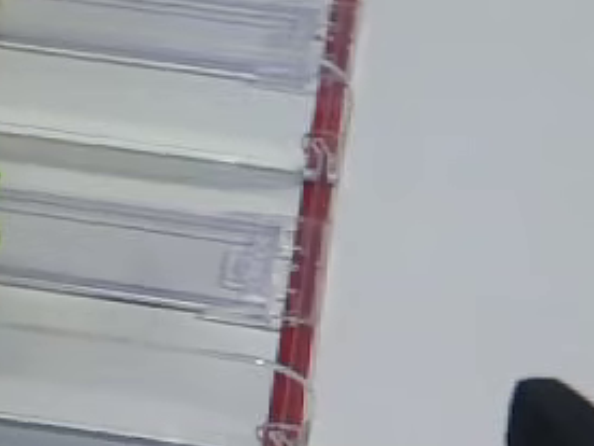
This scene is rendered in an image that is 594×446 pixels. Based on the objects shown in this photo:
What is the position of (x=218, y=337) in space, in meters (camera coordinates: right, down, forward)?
(-0.024, 0.035, 0.320)

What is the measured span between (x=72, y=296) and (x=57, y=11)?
0.129m

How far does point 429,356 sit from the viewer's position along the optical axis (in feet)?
1.058

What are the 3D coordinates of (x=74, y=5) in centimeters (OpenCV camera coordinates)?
(-8.6, -8.4, 40.0)

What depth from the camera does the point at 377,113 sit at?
1.246 feet

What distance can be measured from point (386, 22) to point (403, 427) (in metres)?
0.169

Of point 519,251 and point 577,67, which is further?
point 577,67

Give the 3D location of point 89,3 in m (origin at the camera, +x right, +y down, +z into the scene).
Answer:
(-0.080, -0.085, 0.401)

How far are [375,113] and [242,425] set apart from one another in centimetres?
13.2

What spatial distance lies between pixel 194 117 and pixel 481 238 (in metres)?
0.108

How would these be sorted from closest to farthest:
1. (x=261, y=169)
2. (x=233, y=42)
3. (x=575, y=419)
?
(x=575, y=419), (x=261, y=169), (x=233, y=42)

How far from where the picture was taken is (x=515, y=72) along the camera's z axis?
15.62 inches

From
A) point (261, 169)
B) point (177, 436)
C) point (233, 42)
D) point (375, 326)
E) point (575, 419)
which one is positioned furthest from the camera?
point (233, 42)

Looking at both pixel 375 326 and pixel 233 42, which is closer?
pixel 375 326

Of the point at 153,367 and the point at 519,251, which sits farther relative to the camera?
the point at 519,251

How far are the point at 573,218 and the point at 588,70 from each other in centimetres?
7.2

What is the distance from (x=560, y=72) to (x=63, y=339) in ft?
0.687

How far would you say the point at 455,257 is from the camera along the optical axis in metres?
0.345

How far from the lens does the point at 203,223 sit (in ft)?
1.131

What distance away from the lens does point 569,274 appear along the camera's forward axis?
13.58 inches

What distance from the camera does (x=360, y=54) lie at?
396 millimetres

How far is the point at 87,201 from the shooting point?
34.6cm

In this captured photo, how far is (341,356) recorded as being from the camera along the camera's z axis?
0.320m
